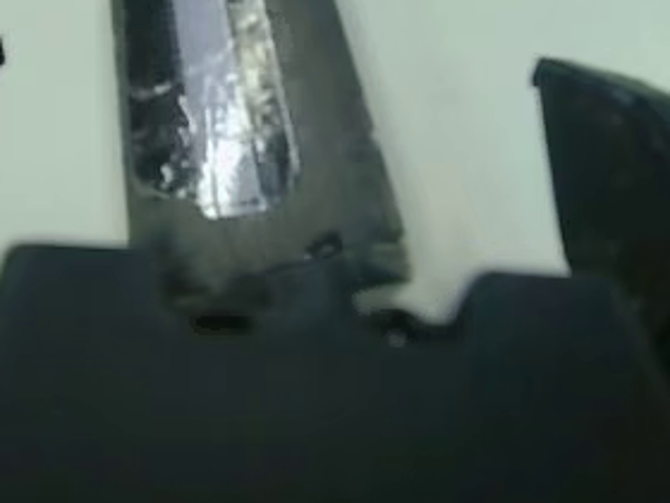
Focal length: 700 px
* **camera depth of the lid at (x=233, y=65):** 15.0 centimetres
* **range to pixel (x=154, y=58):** 15.6 centimetres
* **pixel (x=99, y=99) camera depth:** 19.7 centimetres
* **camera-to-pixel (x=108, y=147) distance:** 19.2 centimetres
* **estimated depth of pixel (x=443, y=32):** 18.2 centimetres
